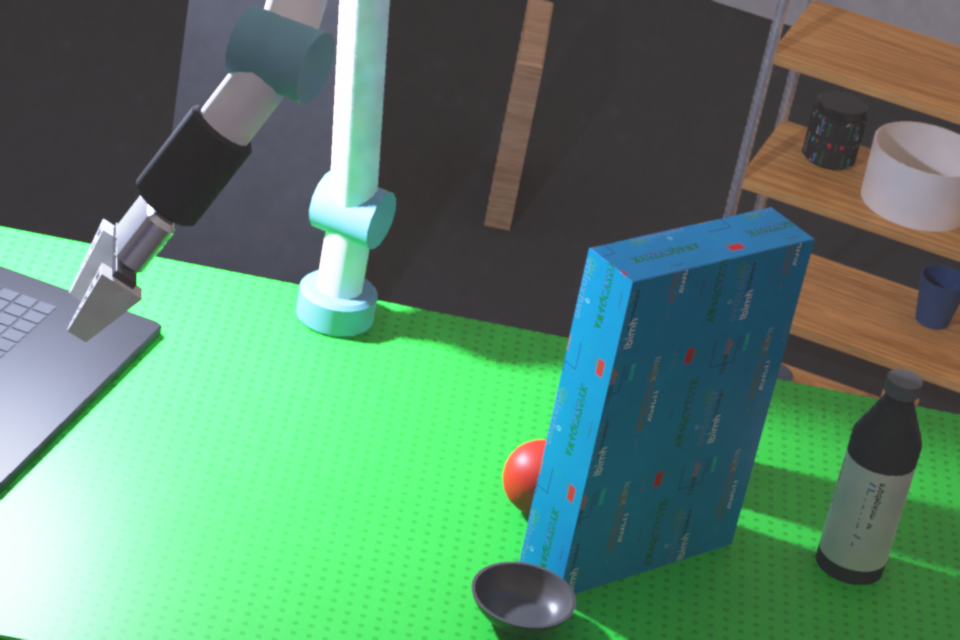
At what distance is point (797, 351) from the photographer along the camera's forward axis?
14.824 feet

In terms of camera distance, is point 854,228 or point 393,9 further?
point 393,9

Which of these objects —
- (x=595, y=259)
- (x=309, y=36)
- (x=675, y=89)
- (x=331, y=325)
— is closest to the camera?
(x=309, y=36)

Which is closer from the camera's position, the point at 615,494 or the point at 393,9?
the point at 615,494

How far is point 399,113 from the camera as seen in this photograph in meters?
5.01

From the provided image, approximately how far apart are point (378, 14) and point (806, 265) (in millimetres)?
434

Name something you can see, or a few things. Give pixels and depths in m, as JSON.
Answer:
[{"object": "bottle", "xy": [873, 485], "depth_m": 2.278}, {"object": "bowl", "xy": [523, 597], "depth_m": 2.226}]

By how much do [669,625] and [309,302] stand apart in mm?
502

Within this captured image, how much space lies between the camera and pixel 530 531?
7.386 ft

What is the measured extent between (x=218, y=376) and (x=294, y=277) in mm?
1546

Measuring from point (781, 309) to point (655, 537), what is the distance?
0.737 feet

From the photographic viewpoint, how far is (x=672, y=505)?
2.27m

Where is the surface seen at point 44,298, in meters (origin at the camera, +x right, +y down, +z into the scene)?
(-0.399, -0.020, 2.476)

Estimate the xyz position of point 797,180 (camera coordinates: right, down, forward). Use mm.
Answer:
(481, -211, 4086)

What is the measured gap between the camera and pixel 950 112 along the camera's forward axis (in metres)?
3.89

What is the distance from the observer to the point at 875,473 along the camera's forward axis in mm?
2272

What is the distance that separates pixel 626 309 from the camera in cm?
209.3

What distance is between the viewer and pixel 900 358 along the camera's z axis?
13.469ft
